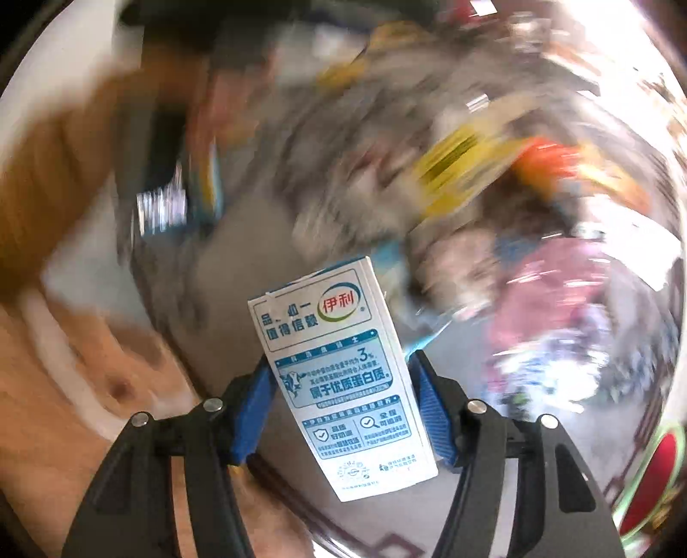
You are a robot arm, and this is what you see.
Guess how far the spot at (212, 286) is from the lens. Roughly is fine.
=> 11 in
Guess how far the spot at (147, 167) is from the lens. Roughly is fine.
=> 4 in
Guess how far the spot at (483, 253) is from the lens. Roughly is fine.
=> 7 in
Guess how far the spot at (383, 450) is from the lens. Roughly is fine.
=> 4 in
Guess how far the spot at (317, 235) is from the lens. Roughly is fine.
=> 9 in
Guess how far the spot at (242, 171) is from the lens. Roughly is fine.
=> 14 in
